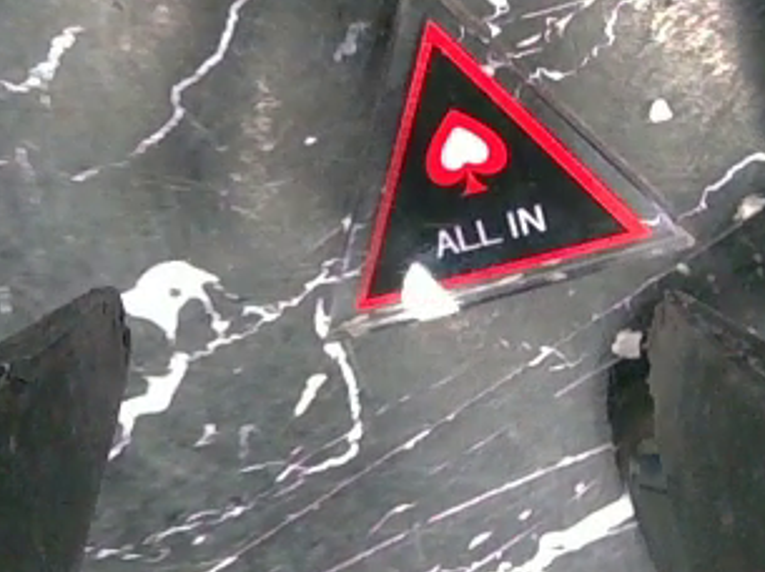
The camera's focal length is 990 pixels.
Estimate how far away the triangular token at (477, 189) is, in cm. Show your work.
Actual size ≈ 5.9 cm
Opposite edges: (347, 327), (554, 109)
Size in pixels = √((554 − 347)² + (327 − 109)²) = 301 px
Depth = focal length × actual size ÷ size in pixels = 990 × 5.9 ÷ 301 = 19.4 cm
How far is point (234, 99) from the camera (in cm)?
17.8
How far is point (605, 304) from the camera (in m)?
0.193
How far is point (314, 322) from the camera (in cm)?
19.5
